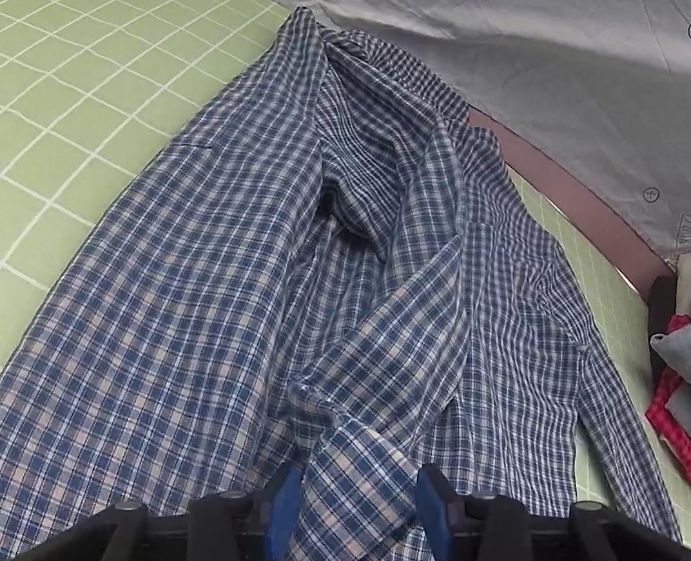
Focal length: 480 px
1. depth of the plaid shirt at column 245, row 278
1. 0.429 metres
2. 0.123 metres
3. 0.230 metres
3. 0.230 metres
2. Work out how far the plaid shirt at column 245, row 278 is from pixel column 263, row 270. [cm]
1.0 centimetres.
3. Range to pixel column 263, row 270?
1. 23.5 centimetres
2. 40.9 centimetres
1. 23.5 centimetres
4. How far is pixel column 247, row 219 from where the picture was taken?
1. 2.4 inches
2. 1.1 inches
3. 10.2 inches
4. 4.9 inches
3. 10.2 inches
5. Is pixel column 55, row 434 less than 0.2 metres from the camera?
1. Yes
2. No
1. Yes
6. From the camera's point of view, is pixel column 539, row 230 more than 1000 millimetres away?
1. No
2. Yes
1. No
